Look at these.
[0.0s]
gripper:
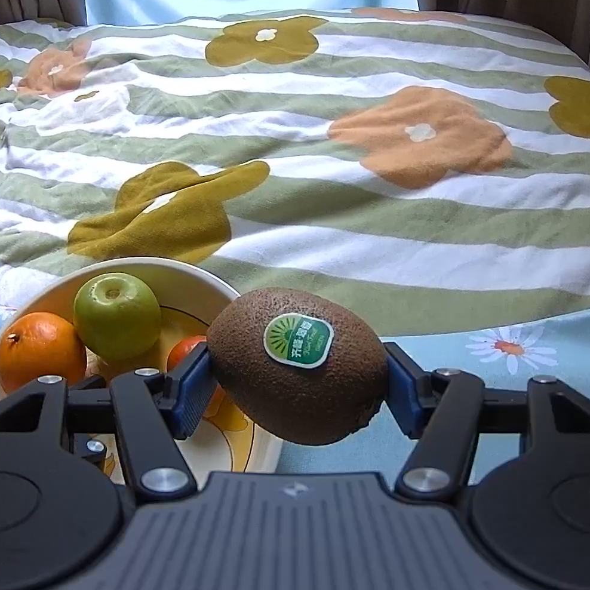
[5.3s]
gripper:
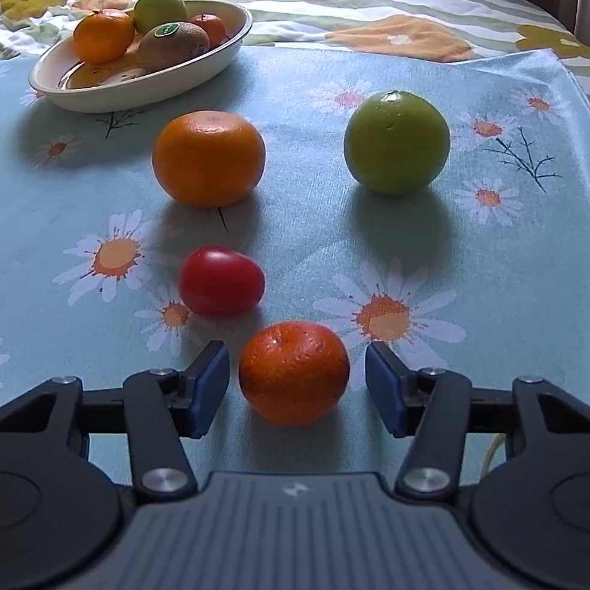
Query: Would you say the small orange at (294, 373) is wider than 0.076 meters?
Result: No.
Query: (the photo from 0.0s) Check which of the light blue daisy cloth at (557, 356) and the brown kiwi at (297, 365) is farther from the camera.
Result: The light blue daisy cloth.
